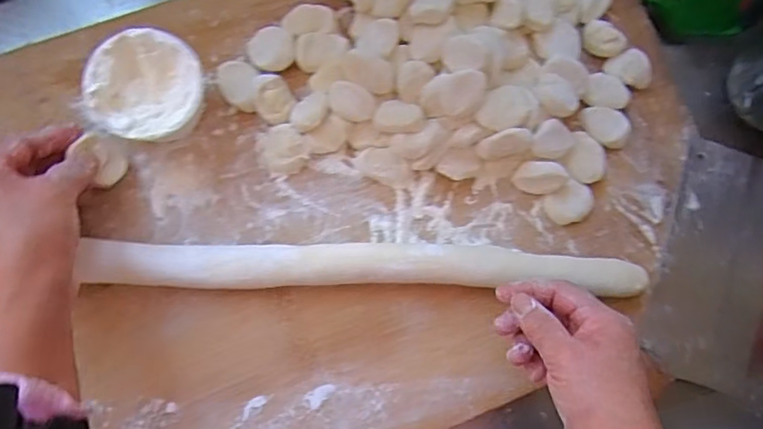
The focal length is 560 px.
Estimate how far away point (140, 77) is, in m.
0.373
